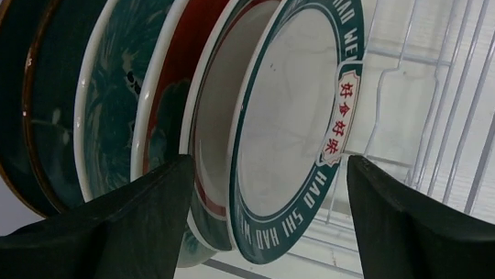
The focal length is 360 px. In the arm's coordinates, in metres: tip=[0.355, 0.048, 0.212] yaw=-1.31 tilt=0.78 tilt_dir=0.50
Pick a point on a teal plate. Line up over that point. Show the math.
Teal plate: at (51, 80)
Where the gripper would land: (316, 118)
Offset right in the image ≈ -0.105 m
Offset up in the image ≈ 0.033 m
Image right, in the arm's axes = (cos(yaw), sin(yaw)) = (cos(-1.31), sin(-1.31)) = (0.258, -0.966)
Image up, in the arm's axes = (-sin(yaw), cos(yaw)) = (0.966, 0.258)
Move = offset right · image right + offset up · image up = -0.105 · (0.258, -0.966) + 0.033 · (0.966, 0.258) = (0.005, 0.110) m
New position = tip + move = (0.355, 0.048) + (0.005, 0.110) = (0.360, 0.158) m
Distance to move = √(0.005² + 0.110²) = 0.110 m
Lined up to begin with (within 0.02 m)? 0.110 ≥ 0.02, so no
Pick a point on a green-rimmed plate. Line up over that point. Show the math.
Green-rimmed plate: at (295, 106)
Where the gripper would land: (316, 118)
Offset right in the image ≈ -0.010 m
Offset up in the image ≈ 0.012 m
Image right, in the arm's axes = (cos(yaw), sin(yaw)) = (cos(-1.31), sin(-1.31)) = (0.258, -0.966)
Image up, in the arm's axes = (-sin(yaw), cos(yaw)) = (0.966, 0.258)
Move = offset right · image right + offset up · image up = -0.010 · (0.258, -0.966) + 0.012 · (0.966, 0.258) = (0.009, 0.013) m
New position = tip + move = (0.355, 0.048) + (0.009, 0.013) = (0.364, 0.061) m
Distance to move = √(0.009² + 0.013²) = 0.016 m
Lined up to begin with (within 0.02 m)? 0.016 < 0.02, so yes
